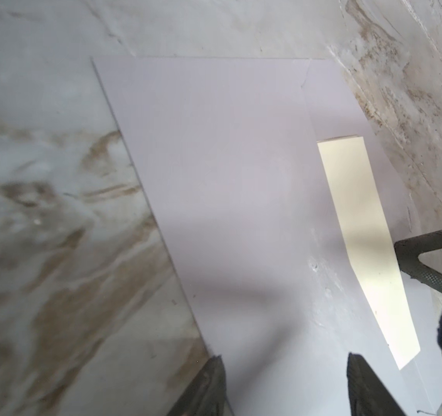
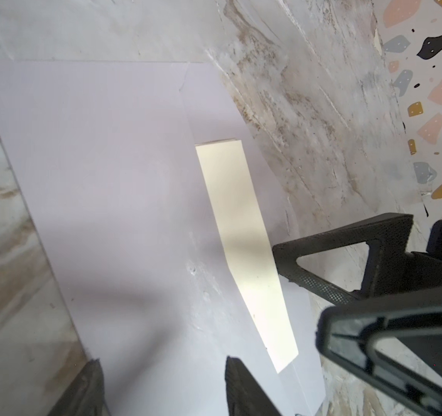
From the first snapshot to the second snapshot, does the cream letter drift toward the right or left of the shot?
Left
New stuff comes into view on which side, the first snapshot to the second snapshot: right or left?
Right
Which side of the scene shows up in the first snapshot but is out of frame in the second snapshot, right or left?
Left
